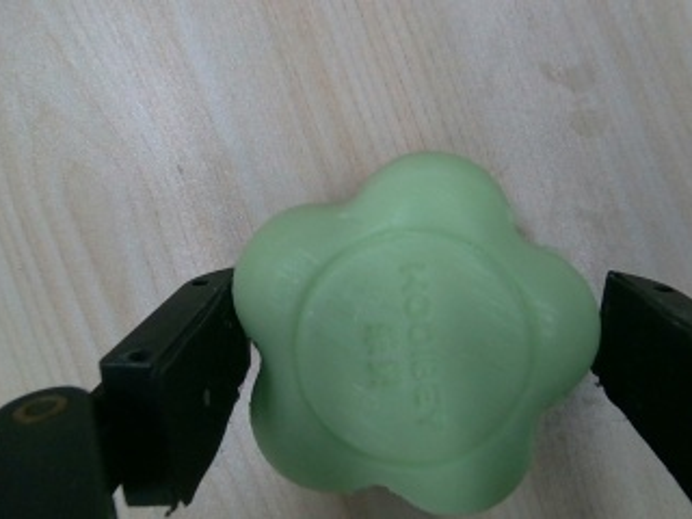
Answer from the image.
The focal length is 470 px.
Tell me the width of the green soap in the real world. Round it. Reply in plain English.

To fit around the green soap, the fingers should spread 6 cm.

